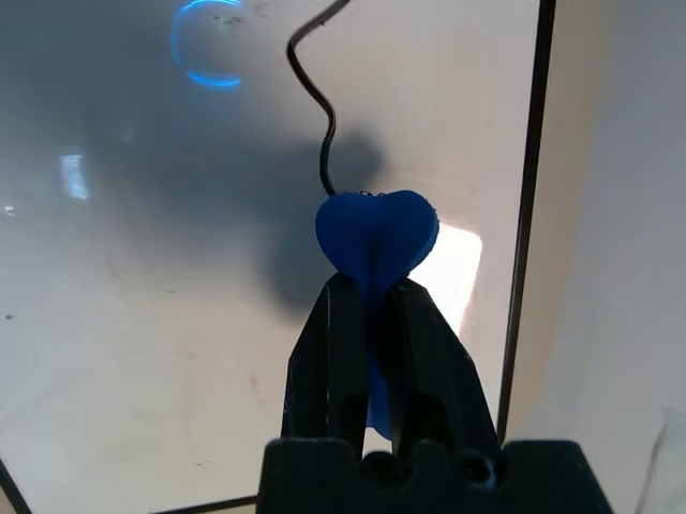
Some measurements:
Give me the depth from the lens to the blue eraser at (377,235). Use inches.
Somewhere near 4.5 in.
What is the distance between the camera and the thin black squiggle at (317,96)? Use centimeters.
Its depth is about 12.3 cm.
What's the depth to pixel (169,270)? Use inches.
Close to 5.3 in.
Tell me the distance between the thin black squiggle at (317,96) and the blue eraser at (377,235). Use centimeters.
Close to 4.5 cm.
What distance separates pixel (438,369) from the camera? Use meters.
0.084 m or so.
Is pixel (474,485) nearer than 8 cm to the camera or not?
Yes.
